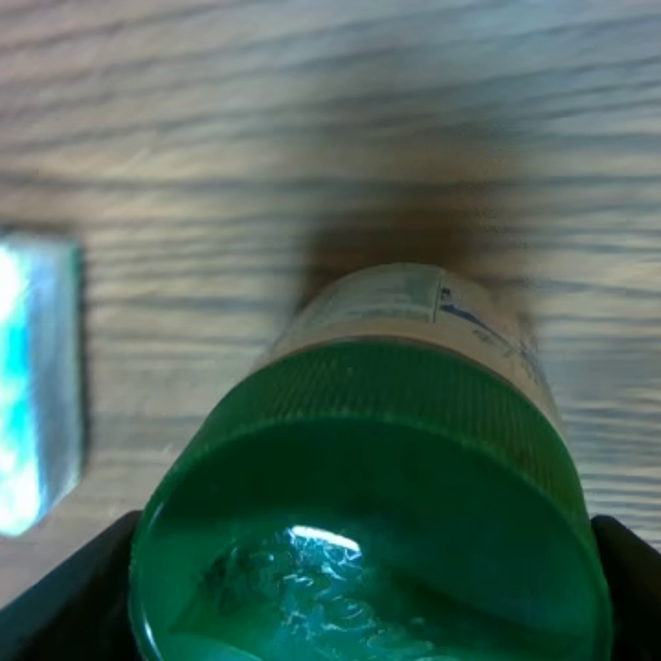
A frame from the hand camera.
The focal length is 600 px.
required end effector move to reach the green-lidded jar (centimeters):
left: 0.2, then up: 2.3, then back: 2.1
